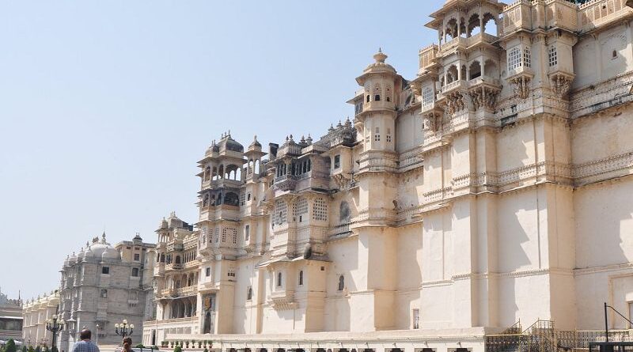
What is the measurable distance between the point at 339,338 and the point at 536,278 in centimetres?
1271

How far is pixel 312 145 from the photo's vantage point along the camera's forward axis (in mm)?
49625

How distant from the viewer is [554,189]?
31312 millimetres

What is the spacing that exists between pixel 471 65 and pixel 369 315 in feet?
48.3

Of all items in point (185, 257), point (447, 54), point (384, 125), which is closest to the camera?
point (447, 54)

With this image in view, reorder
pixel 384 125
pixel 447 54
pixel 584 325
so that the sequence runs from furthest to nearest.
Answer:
pixel 384 125, pixel 447 54, pixel 584 325

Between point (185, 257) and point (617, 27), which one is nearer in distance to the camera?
point (617, 27)

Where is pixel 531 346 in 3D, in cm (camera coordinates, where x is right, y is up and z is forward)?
(840, -669, 2950)

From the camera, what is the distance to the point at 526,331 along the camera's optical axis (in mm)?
30297

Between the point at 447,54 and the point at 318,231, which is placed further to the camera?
the point at 318,231

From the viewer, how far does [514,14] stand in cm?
3362

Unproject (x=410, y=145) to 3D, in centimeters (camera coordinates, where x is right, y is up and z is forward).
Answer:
(531, 175, 4275)

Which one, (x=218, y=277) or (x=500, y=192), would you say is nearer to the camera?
(x=500, y=192)

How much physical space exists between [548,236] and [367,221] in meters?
13.5

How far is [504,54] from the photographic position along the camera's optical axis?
1373 inches

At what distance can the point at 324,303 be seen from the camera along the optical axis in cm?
4744

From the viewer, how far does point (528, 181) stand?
31.9 metres

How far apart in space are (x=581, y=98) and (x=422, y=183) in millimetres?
11071

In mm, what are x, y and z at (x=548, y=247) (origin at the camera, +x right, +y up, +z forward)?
(9435, -2925, 30641)

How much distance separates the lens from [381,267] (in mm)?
41625

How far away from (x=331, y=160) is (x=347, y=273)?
7.76 m

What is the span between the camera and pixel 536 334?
96.8 feet

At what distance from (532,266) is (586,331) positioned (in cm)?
341
